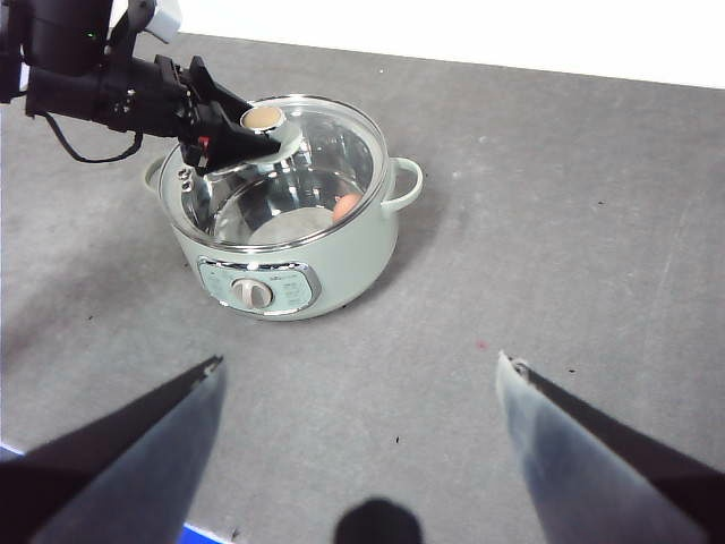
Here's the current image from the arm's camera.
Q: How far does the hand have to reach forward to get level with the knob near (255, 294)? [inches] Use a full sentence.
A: The approach depth from the fingertips to the knob near (255, 294) is about 13.4 inches.
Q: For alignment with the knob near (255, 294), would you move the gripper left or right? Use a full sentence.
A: The side of the gripper that the knob near (255, 294) is on is the left.
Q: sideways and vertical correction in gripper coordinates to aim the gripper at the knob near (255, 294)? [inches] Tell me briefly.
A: Shift 4.4 inches to the left and 5.1 inches down.
